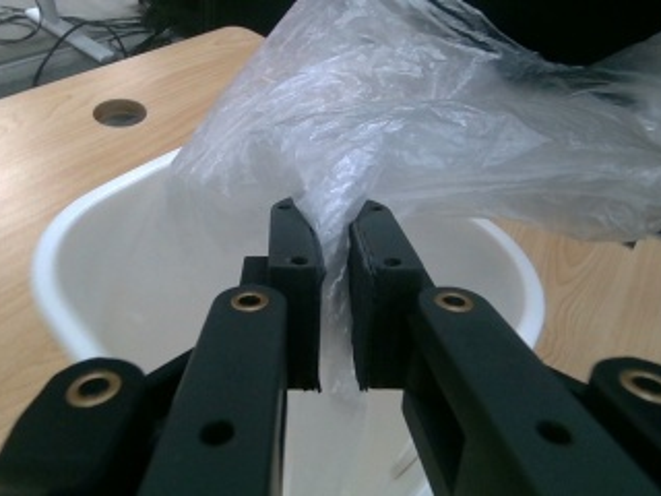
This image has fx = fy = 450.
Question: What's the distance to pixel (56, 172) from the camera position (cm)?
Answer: About 35.0 cm.

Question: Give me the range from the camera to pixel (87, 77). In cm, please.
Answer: About 45.0 cm.

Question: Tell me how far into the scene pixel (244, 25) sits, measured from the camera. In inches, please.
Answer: About 56.6 in.

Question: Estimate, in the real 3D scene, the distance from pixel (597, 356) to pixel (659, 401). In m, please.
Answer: About 0.320 m.

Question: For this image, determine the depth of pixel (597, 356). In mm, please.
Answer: About 334 mm.

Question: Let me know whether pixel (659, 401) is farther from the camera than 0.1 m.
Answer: No.

